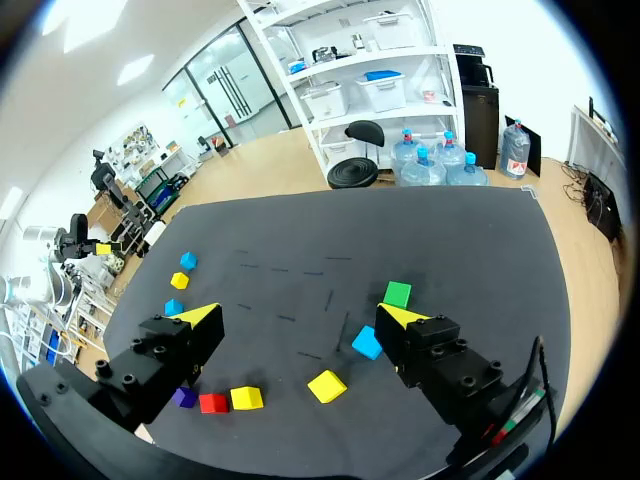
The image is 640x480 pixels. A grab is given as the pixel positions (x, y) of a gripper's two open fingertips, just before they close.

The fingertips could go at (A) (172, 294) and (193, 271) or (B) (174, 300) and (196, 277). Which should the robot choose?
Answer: A

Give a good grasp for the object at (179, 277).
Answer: [[176, 292], [188, 273]]

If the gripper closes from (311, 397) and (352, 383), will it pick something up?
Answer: Yes

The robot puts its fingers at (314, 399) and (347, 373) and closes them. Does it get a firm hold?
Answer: Yes

